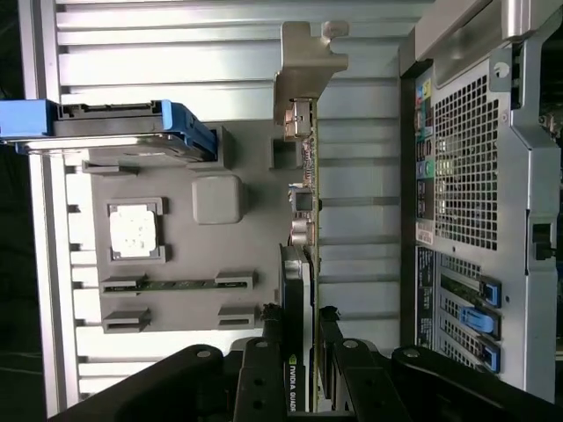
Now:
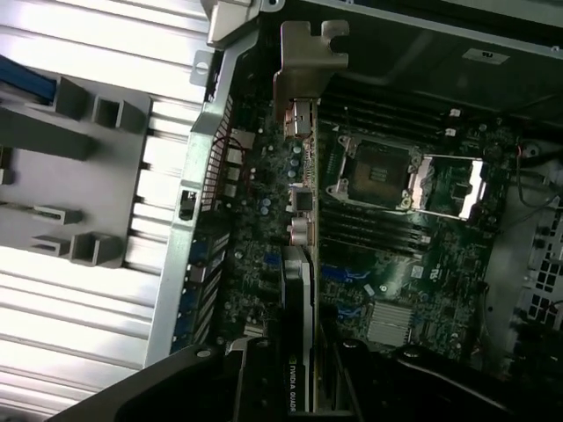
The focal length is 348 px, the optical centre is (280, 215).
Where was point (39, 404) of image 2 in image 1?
out of view
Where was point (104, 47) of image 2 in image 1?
[239, 80]
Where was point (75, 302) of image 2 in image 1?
hidden
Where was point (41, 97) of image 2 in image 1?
[209, 152]
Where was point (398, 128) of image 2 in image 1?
out of view
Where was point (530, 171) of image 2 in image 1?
out of view
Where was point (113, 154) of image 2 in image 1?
[279, 198]
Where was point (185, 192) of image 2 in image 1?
[536, 228]
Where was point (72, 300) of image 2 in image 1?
hidden
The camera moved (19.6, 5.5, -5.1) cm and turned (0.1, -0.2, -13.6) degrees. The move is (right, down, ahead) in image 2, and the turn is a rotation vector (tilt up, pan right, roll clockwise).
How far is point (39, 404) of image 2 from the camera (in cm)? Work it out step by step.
In image 1: out of view, so can't triangulate
Estimated depth ≈ 42.2 cm
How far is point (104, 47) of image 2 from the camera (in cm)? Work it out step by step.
In image 1: (239, 80)
Lens distortion: small
Corrected for the turn = (239, 80) rotated by (-0.1, 0.2, 13.6) degrees = (273, 75)
Parallax in x = 273 - 104 = 169 px
Pixels from centre = 273 - 280 = -7 px
Depth = (focal length · move right - pixels from centre · move ahead) / parallax = (348 · 19.6 - (-7) · (-5.1)) / 169 = (6820.8 - 35.7) / 169 = 6785.1 / 169 = 40.1 cm
